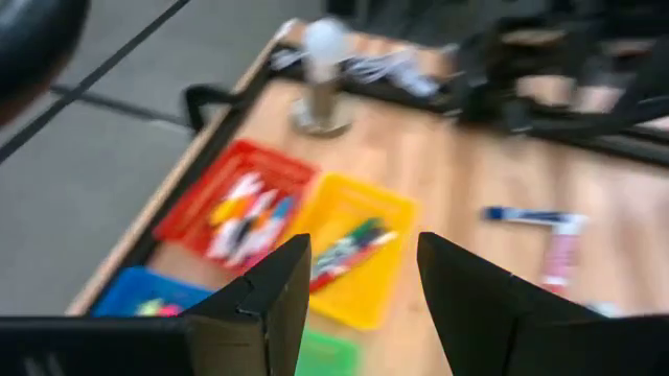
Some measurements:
(1) How far does the hand need to go straight ahead to be even with the yellow bin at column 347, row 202 in millimetres?
Solution: 295 mm
(2) Would the tool's pointing direction hit within 40 mm of the yellow bin? Write 1 for yes and 0 for no.
Solution: 0
